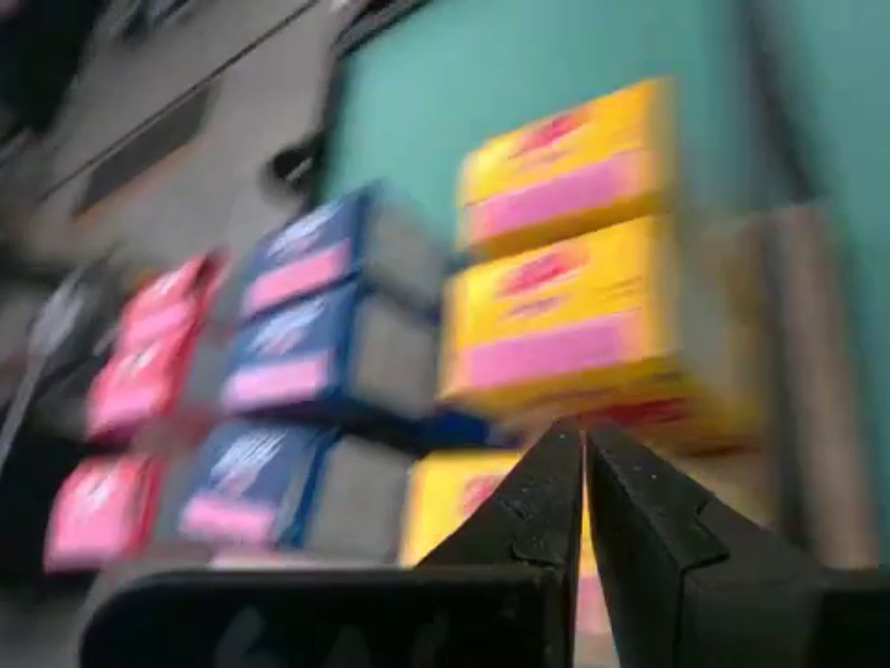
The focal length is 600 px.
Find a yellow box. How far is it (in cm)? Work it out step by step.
Position in the image: (570, 175)
Edge pixels: (460, 200), (669, 142)
Span in the image = √((669 − 460)² + (200 − 142)²) = 217 px
Real span ≈ 7.0 cm
Distance from the camera = focal length × real span / span in the image = 600 × 7.0 / 217 = 19.4 cm
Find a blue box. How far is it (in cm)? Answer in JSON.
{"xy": [334, 355], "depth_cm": 21.3}
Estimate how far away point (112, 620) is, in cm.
3.6
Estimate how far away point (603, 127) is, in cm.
17.9
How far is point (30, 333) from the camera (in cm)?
303.2
